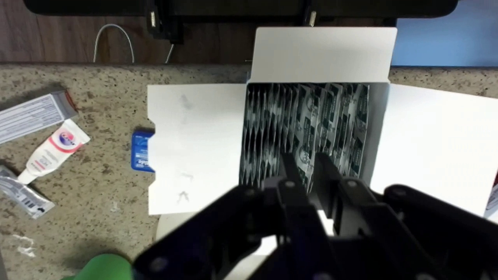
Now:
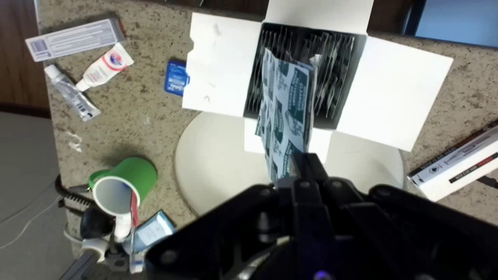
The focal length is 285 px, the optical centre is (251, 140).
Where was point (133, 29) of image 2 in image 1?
[85, 100]
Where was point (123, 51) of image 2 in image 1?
[75, 128]
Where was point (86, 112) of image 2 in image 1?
[36, 208]
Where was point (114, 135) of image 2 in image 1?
[75, 230]
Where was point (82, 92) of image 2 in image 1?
[28, 185]
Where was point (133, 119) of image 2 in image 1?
[97, 207]
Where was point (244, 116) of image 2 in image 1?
hidden
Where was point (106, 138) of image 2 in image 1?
[65, 235]
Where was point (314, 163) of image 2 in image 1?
on the gripper
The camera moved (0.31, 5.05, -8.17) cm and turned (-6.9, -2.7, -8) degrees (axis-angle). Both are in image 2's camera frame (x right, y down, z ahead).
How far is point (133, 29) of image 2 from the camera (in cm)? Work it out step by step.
In image 1: (85, 100)
Lens distortion: small
Corrected for the turn = (85, 100) rotated by (6.9, 2.7, 8) degrees = (108, 44)
Shift in x = 108 − 133 = -25 px
Pixels from centre = 108 − 251 = -143 px
Depth = (focal length × move right − pixels from centre × move ahead) ÷ shift = (285 × 0.31 − (-143) × (-8.17)) ÷ (-25) = (88.35 − 1168.31) ÷ (-25) = -1079.96 ÷ (-25) = 43.2 cm
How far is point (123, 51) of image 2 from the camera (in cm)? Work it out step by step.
In image 1: (75, 128)
Lens distortion: small
Corrected for the turn = (75, 128) rotated by (6.9, 2.7, 8) degrees = (96, 71)
Shift in x = 96 − 123 = -27 px
Pixels from centre = 96 − 251 = -155 px
Depth = (focal length × move right − pixels from centre × move ahead) ÷ shift = (285 × 0.31 − (-155) × (-8.17)) ÷ (-27) = (88.35 − 1266.35) ÷ (-27) = -1178 ÷ (-27) = 43.6 cm
